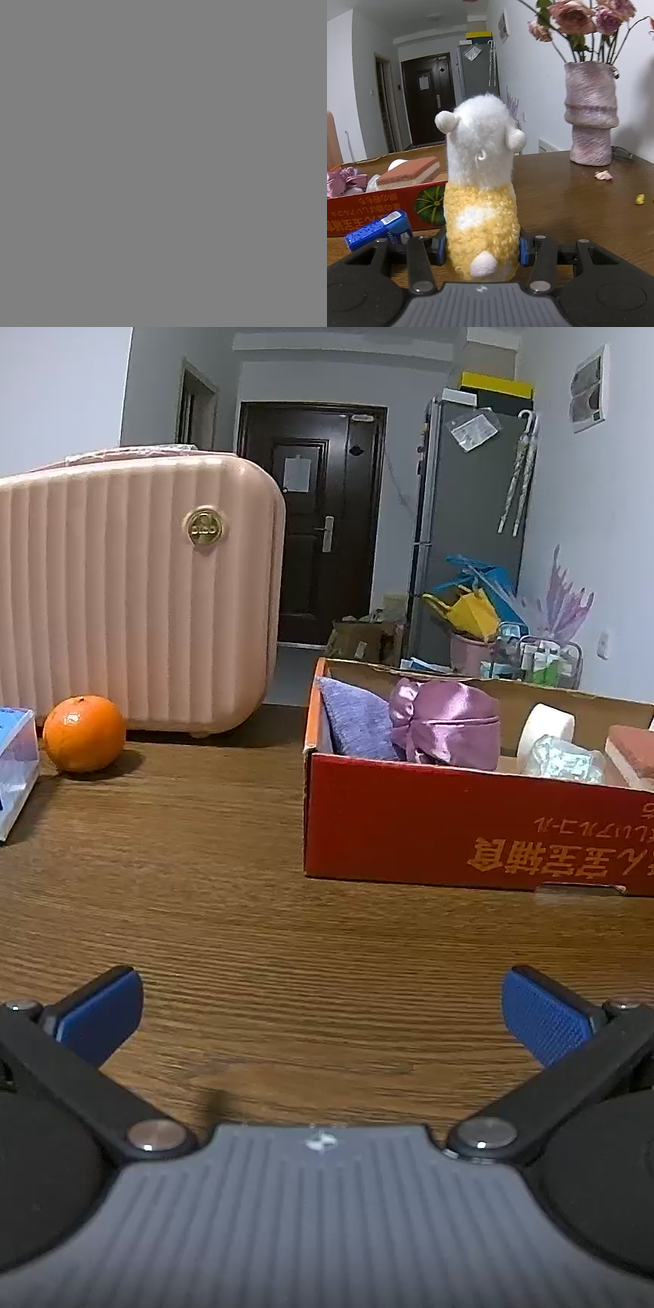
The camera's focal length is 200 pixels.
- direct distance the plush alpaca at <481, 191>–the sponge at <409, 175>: 16.6 centimetres
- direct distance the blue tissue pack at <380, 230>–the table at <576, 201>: 27.4 centimetres
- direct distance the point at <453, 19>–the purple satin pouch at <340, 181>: 427.4 centimetres
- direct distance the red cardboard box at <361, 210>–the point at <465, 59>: 288.3 centimetres
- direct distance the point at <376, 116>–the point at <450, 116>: 336.0 centimetres
